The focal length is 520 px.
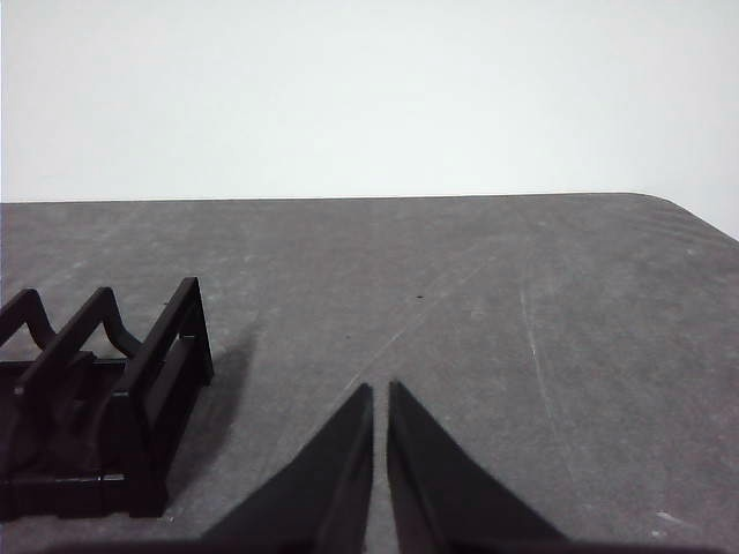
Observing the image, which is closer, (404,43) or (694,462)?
(694,462)

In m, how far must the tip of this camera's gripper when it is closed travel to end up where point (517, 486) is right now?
0.198

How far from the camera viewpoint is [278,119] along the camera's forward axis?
683 millimetres

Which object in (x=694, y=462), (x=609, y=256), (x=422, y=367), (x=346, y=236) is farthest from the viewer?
(x=346, y=236)

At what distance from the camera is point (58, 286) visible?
49.2 centimetres

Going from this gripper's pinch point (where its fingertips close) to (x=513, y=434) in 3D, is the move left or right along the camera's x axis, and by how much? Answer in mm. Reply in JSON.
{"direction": "right", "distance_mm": 81}

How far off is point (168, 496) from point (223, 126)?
52.1cm

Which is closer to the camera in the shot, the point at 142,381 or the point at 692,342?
the point at 142,381

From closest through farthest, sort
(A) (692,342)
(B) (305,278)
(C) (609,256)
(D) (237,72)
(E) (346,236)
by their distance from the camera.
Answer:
(A) (692,342), (B) (305,278), (C) (609,256), (E) (346,236), (D) (237,72)

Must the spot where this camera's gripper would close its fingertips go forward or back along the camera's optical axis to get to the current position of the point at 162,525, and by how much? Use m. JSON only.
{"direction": "forward", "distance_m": 0.139}

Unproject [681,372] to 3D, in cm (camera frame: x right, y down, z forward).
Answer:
(21.9, 7.0, 37.9)

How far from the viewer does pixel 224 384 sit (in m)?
0.362

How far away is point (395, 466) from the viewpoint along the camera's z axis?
0.104 meters

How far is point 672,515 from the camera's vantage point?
269mm

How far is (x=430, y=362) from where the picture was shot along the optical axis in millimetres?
386

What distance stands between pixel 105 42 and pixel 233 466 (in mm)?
575

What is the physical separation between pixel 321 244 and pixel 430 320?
0.648ft

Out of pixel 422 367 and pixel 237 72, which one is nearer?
pixel 422 367

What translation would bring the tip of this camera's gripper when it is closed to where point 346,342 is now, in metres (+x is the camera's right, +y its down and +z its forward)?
(-0.026, 0.023, 0.288)

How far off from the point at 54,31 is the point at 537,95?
60.4cm

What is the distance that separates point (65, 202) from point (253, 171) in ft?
0.843

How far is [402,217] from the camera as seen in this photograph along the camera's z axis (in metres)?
0.670

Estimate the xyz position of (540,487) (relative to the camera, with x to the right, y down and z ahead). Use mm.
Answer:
(88, 116, 284)

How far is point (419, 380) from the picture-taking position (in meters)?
0.367

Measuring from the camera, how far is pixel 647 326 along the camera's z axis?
0.435 meters

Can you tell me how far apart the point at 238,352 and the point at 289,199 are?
374mm

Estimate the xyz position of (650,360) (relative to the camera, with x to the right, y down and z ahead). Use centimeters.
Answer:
(20.3, 6.4, 39.1)
